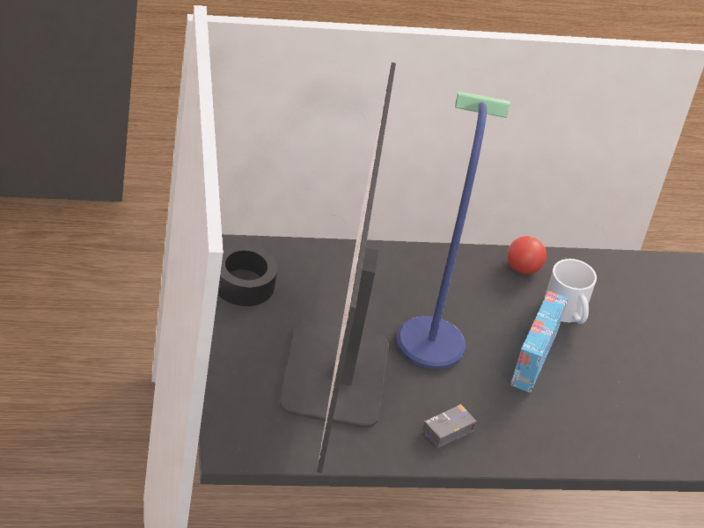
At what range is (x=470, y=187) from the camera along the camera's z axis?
3.00m

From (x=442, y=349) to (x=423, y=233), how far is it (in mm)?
725

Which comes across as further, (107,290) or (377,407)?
(107,290)

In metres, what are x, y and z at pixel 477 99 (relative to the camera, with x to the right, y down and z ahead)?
(0.212, -0.279, 3.068)

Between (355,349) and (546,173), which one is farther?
(546,173)

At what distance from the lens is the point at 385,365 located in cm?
315.3

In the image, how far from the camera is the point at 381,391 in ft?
10.19

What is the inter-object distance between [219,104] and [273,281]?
1.685ft

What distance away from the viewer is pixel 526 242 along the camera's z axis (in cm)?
335.3

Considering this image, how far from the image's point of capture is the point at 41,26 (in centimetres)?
414.5

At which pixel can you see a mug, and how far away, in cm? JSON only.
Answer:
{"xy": [574, 288], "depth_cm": 325.5}

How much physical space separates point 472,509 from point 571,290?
88.7 centimetres

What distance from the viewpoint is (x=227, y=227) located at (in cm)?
381.2

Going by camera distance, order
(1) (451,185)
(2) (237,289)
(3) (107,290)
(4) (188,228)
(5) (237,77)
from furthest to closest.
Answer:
(3) (107,290) > (1) (451,185) > (5) (237,77) > (2) (237,289) > (4) (188,228)

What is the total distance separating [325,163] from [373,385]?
73.7cm

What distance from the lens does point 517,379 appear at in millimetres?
3158

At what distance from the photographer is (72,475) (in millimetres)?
3892

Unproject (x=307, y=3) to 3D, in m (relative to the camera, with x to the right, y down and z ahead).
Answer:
(-0.129, -0.755, 5.272)
